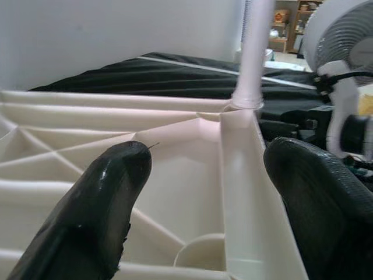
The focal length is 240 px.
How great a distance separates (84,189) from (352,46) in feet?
1.689

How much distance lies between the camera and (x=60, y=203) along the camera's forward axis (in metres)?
0.062

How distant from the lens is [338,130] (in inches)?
12.05

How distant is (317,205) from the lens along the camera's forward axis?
6.7cm

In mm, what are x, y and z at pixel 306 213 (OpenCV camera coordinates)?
(37, 23, 73)

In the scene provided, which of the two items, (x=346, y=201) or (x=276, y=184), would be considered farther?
(x=276, y=184)

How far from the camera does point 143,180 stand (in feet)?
0.313

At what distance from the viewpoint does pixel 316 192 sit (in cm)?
6.9

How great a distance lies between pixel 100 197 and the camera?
6.2 centimetres

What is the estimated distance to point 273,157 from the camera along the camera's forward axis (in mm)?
97

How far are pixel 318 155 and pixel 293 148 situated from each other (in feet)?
0.036

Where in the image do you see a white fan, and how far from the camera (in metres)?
[343,52], 0.428 metres

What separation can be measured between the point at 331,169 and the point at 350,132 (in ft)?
0.928

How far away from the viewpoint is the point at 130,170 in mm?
80

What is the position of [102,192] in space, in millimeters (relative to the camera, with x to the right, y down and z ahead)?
(-23, 14, 63)
